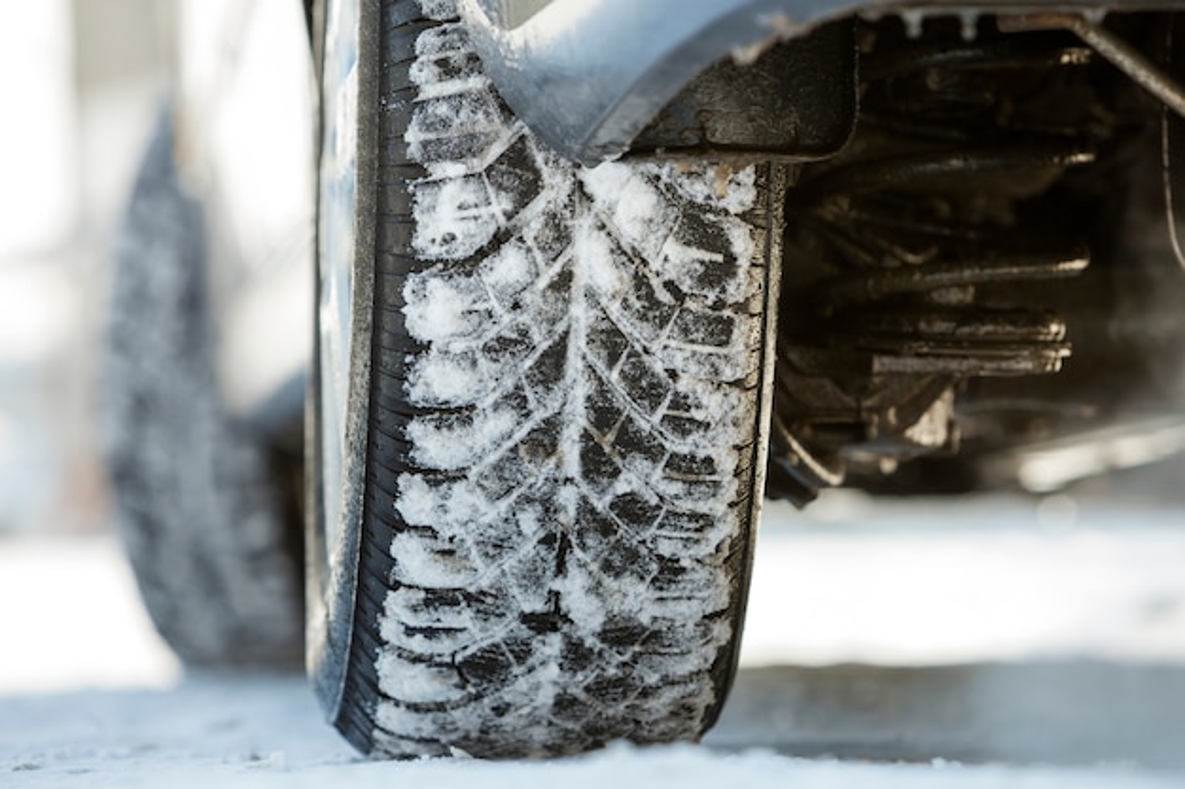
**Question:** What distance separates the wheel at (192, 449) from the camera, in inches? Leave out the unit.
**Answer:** 96.0

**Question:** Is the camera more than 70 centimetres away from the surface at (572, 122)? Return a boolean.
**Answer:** True

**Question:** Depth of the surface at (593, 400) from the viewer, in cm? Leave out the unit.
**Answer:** 151.0

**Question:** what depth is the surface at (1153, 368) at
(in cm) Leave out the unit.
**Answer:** 191.6

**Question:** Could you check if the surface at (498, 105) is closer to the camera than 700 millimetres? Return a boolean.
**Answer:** False

